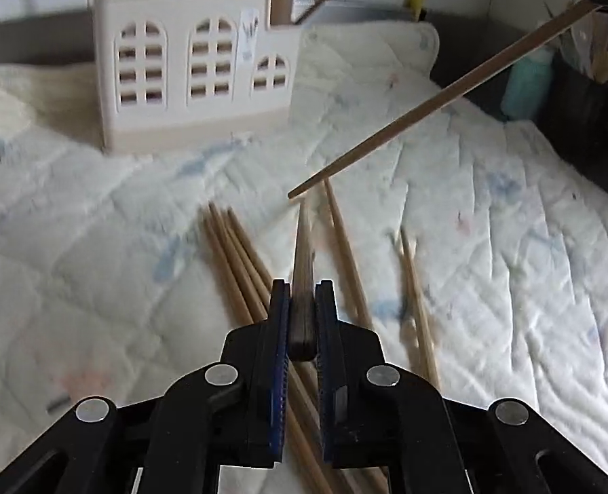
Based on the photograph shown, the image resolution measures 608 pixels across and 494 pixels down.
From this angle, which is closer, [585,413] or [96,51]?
[585,413]

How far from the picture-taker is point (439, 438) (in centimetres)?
6.6

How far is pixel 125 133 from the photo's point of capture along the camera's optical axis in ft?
1.081

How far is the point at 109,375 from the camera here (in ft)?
0.623

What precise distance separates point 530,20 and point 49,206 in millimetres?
734

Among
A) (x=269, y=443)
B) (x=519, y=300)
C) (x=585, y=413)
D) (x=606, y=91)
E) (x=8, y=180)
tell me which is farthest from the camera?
(x=606, y=91)

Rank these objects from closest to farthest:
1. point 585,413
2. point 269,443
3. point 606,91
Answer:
point 269,443 → point 585,413 → point 606,91

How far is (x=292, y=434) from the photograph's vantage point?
18.4cm

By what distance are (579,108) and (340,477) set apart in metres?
0.570

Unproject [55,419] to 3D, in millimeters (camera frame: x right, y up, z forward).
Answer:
(-118, -87, 164)

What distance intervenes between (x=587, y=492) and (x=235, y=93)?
374mm

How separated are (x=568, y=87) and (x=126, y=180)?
0.579 m

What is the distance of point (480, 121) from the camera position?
1.639 feet

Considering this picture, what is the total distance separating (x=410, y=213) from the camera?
331mm

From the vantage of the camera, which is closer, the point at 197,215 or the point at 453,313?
the point at 453,313

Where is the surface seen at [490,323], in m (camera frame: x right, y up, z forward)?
(0.119, -0.052, 0.249)

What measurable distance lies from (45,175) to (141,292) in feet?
0.531

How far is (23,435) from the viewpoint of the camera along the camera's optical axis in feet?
0.500

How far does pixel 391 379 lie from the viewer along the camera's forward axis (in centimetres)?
8.1

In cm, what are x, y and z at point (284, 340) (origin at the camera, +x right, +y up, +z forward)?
(-0.5, -2.3, 10.1)

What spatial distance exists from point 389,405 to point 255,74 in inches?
13.43

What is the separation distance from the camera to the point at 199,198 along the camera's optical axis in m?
0.309

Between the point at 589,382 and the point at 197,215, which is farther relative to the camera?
the point at 197,215
